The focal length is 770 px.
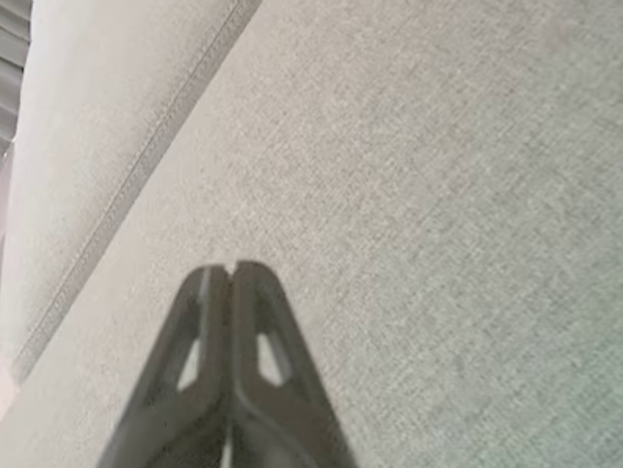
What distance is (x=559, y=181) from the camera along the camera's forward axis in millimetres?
186

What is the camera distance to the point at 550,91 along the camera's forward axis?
19.9cm

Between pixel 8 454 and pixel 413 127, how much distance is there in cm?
32.9

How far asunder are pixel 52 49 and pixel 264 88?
0.860 metres

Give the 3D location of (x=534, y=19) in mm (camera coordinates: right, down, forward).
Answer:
(59, -57, 214)

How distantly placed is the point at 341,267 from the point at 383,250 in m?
0.017

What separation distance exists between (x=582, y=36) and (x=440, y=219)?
0.186ft

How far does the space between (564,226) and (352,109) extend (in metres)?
0.104

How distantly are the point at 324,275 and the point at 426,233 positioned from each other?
1.59 inches

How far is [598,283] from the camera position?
16.8cm

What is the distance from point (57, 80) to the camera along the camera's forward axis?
92.5 centimetres

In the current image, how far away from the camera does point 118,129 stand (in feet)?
2.198

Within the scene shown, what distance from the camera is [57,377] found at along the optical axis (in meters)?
0.419

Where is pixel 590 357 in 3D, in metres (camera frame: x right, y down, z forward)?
(0.056, 0.025, 0.163)

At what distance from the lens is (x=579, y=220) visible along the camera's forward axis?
7.00 inches

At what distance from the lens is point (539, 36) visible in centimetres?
20.9

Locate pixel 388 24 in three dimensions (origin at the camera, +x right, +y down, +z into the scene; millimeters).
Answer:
(26, -73, 272)

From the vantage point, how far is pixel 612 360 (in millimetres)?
160
